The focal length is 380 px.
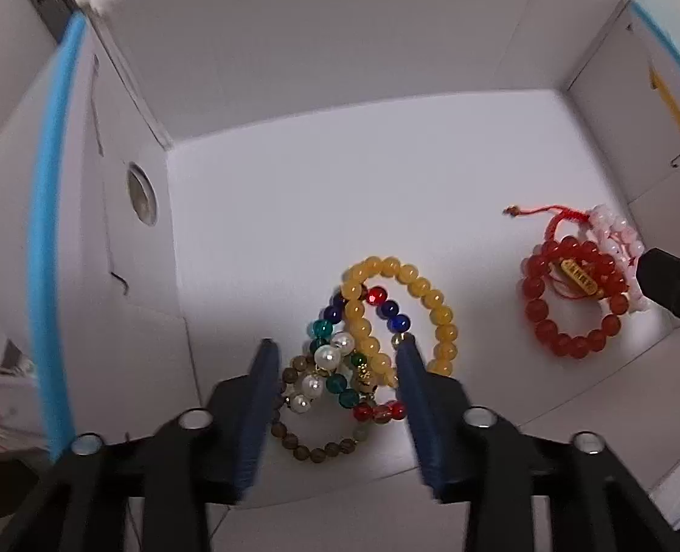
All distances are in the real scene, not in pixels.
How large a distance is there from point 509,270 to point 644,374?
0.472 feet

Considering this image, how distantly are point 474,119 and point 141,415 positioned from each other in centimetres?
26.1

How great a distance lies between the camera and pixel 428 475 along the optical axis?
0.075m

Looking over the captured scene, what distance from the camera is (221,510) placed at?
15.8 cm

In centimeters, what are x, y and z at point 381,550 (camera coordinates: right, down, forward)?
(2.2, 14.3, 15.5)

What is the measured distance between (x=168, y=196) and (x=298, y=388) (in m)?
0.136

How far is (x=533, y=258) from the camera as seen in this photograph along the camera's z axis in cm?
20.2

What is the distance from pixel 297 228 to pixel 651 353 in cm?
26.8

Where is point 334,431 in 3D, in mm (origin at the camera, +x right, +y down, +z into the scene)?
(-3, 79, 178)

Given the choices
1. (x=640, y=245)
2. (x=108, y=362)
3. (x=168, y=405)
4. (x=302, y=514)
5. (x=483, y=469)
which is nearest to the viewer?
(x=483, y=469)

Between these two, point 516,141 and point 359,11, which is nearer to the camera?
point 359,11

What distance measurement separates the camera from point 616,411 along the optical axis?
193 millimetres

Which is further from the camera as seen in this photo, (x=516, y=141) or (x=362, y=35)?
(x=516, y=141)

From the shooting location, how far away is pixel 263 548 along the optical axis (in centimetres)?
13.7

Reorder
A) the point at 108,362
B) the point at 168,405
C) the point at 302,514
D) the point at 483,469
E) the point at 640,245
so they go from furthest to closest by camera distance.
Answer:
the point at 640,245
the point at 302,514
the point at 168,405
the point at 108,362
the point at 483,469

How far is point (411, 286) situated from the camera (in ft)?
0.649

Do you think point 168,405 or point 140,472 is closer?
point 140,472

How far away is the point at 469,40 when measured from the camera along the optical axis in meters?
0.191

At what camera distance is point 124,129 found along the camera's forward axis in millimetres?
151

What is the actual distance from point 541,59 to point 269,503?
34.1cm

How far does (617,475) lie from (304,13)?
0.695 ft

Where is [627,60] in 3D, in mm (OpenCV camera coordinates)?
(212, -155, 177)

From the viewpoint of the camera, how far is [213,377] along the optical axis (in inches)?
7.23
